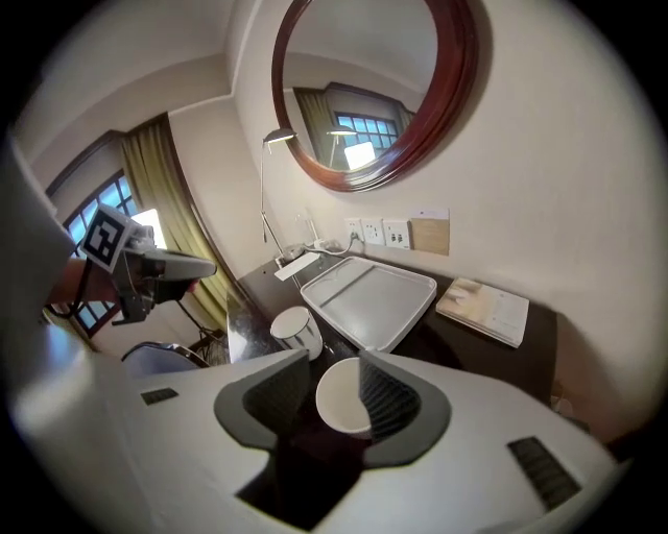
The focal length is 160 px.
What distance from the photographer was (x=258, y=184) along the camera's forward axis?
47.22 inches

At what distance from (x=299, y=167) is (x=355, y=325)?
29.59 inches

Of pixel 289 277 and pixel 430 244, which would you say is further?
pixel 289 277

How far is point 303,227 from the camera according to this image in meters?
0.860

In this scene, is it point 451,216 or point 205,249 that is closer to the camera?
point 451,216

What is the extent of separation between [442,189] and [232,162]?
150.6 centimetres

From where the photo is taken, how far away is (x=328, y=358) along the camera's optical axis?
0.920 feet

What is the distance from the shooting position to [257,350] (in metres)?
0.341

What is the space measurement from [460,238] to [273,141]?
58.5 cm

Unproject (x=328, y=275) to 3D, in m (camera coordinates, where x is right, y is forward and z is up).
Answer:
(-0.024, 0.508, -0.019)

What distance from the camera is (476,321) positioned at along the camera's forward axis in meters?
0.220

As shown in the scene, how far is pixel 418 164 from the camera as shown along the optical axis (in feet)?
0.962

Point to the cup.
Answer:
[339,402]

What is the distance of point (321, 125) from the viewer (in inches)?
16.51

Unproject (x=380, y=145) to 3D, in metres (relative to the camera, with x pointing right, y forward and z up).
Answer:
(0.111, 0.322, 0.309)

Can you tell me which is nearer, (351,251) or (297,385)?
(297,385)

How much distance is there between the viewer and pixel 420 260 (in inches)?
16.63

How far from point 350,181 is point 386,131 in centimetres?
18.7
